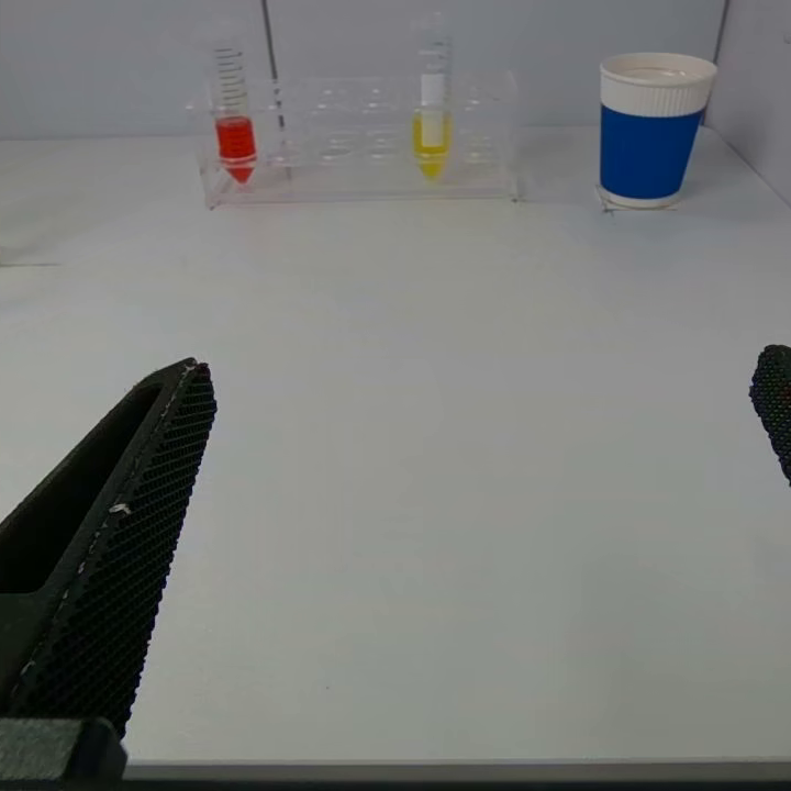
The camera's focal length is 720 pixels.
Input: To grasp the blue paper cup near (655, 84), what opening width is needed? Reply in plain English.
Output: The blue paper cup near (655, 84) measures 2.5in across.
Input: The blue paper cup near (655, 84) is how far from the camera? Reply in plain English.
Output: The distance from the camera to the blue paper cup near (655, 84) is 17.9in.
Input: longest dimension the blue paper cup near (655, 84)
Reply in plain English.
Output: The physical length of the blue paper cup near (655, 84) comes to roughly 4.3in.
